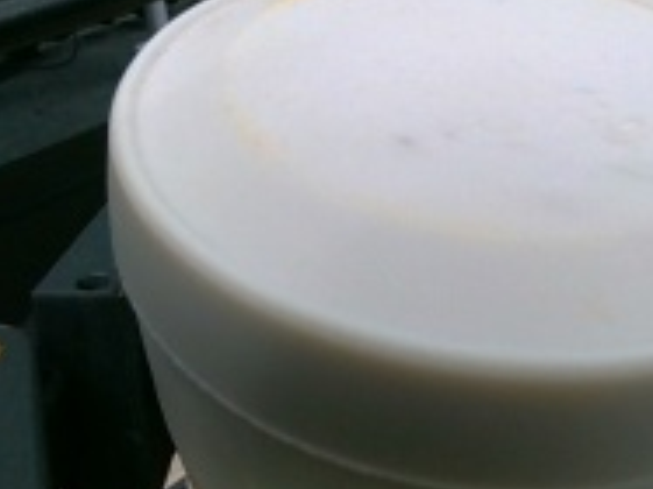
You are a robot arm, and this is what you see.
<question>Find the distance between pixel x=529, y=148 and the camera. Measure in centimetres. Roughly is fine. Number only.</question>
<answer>6</answer>
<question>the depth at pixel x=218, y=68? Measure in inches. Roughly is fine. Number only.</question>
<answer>3</answer>
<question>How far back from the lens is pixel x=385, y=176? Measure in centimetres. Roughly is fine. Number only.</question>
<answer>6</answer>
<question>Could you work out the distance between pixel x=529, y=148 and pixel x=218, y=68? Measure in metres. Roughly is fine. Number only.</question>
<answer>0.03</answer>
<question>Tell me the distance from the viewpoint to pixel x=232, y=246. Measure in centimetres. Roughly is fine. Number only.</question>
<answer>6</answer>
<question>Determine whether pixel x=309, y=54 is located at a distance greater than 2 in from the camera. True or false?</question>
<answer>True.</answer>
